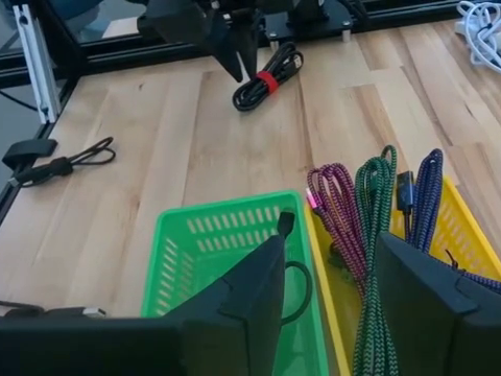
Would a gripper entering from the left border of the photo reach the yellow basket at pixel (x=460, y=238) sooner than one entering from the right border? no
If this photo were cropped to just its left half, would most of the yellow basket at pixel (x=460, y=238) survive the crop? no
